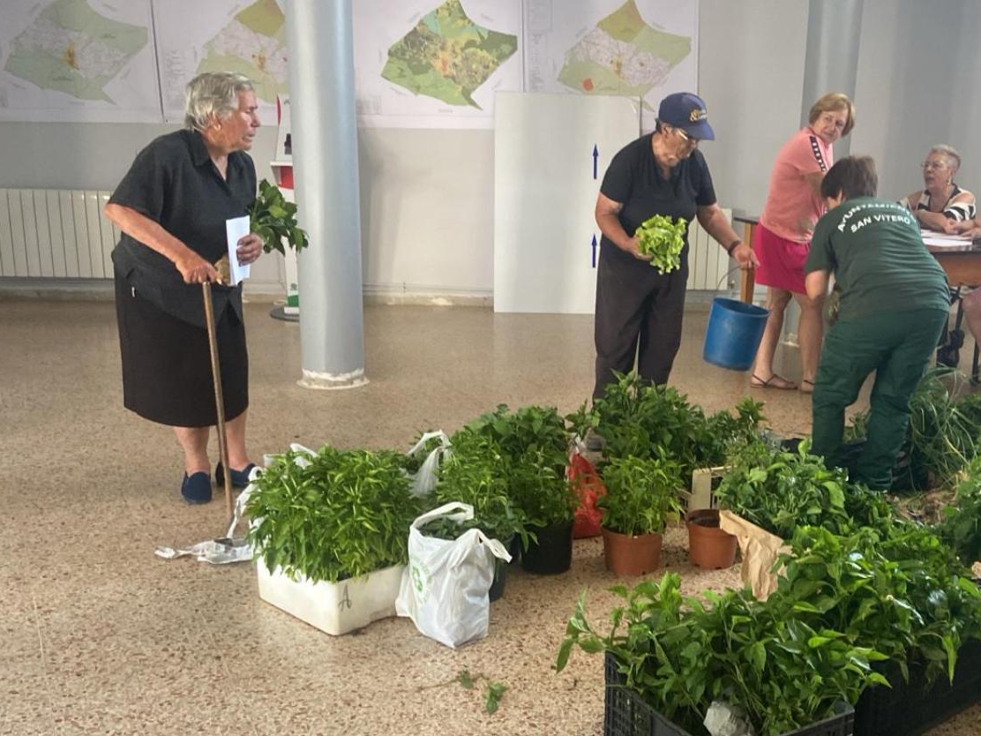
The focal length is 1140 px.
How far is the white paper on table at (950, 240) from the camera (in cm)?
571.5
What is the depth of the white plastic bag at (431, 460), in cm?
376.2
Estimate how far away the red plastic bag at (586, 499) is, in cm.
403.1
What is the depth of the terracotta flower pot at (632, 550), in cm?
384.4
